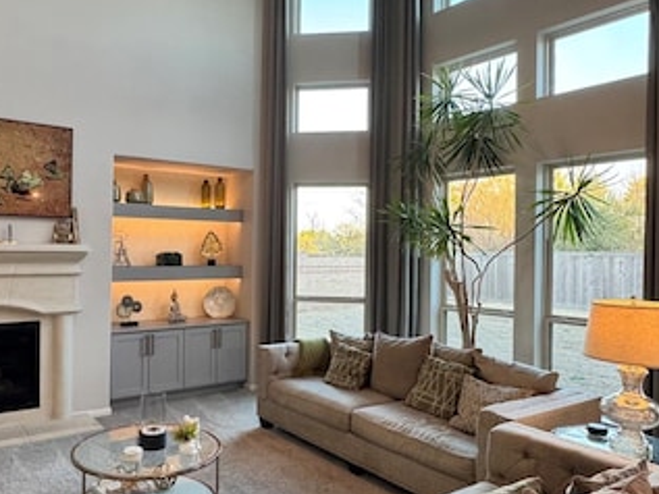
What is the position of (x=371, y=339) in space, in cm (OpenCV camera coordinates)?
(30, 76, 465)

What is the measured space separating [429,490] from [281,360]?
1687 mm

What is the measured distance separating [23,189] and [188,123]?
1.80 m

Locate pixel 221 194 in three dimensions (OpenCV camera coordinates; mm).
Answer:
(-1258, -601, 6157)

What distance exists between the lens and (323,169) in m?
6.13

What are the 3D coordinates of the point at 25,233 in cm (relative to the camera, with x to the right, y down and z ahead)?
(-263, -12, 447)

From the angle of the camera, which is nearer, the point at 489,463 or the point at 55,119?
the point at 489,463

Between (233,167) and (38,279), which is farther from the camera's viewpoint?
(233,167)

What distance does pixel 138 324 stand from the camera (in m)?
5.34

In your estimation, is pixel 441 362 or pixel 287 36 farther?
pixel 287 36

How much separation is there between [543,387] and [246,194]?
3750 millimetres

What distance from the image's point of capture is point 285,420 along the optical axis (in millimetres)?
4429

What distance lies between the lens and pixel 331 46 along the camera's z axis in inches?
243

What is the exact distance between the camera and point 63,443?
411cm

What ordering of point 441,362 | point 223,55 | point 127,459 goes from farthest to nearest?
point 223,55 > point 441,362 > point 127,459

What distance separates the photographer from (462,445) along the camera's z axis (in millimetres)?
3343

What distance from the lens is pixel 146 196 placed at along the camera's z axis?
18.3ft

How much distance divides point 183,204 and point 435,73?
2954 mm

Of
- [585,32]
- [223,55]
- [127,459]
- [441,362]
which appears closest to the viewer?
[127,459]

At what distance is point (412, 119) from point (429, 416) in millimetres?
3056

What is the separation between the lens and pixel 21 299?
4.34 meters

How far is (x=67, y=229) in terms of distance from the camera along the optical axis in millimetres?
4656

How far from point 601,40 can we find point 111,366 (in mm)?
5044
